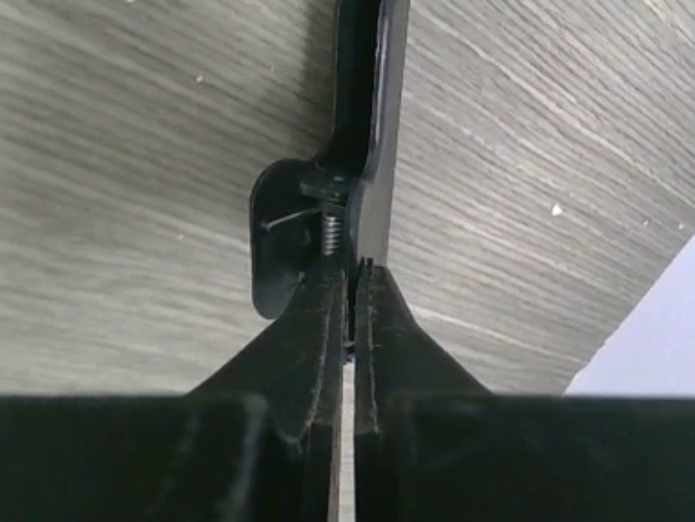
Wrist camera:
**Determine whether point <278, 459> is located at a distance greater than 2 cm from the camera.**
Yes

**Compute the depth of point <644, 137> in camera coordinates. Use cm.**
21.3

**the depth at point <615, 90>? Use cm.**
19.6

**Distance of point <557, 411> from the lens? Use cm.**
3.4

